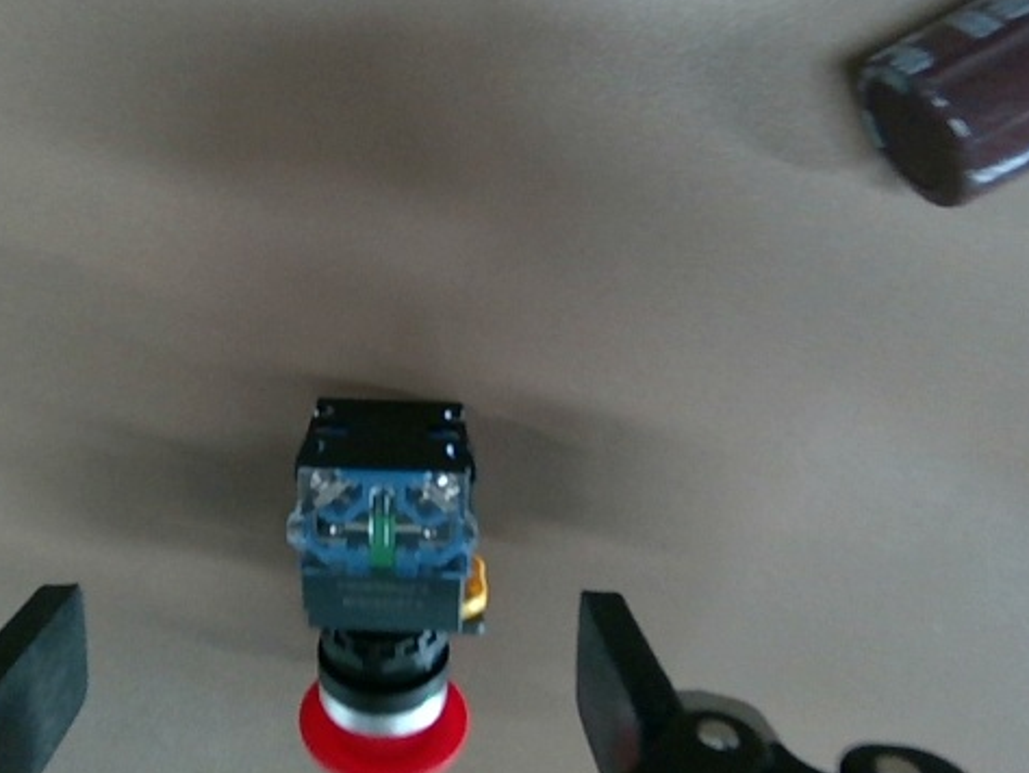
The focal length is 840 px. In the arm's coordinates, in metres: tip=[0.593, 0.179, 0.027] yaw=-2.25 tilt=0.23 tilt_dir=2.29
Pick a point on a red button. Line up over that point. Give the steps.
Red button: pixel (385, 613)
Spot straight below the gripper: (340, 592)
Error right in the image ≈ 0.009 m
Error up in the image ≈ -0.005 m
Image right, in the arm's axes = (cos(yaw), sin(yaw)) = (cos(-2.25), sin(-2.25)) = (-0.628, -0.778)
Image up, in the arm's axes = (-sin(yaw), cos(yaw)) = (0.778, -0.628)
Move = error right * image right + error up * image up = 0.009 * (-0.628, -0.778) + (-0.005) * (0.778, -0.628) = (-0.010, -0.004) m
New position = tip + move = (0.593, 0.179) + (-0.010, -0.004) = (0.583, 0.175) m
Length of the move = sqrt((-0.010)^2 + (-0.004)^2) = 0.011 m
Lined up before the move (within 0.02 m)? 0.011 < 0.02, so yes
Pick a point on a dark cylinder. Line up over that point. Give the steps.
Dark cylinder: pixel (975, 94)
Spot straight below the gripper: (340, 592)
Error right in the image ≈ 0.104 m
Error up in the image ≈ 0.098 m
Image right, in the arm's axes = (cos(yaw), sin(yaw)) = (cos(-2.25), sin(-2.25)) = (-0.628, -0.778)
Image up, in the arm's axes = (-sin(yaw), cos(yaw)) = (0.778, -0.628)
Move = error right * image right + error up * image up = 0.104 * (-0.628, -0.778) + 0.098 * (0.778, -0.628) = (0.011, -0.142) m
New position = tip + move = (0.593, 0.179) + (0.011, -0.142) = (0.604, 0.037) m
Length of the move = sqrt(0.011^2 + (-0.142)^2) = 0.142 m
Lined up before the move (within 0.02 m)? 0.142 >= 0.02, so no
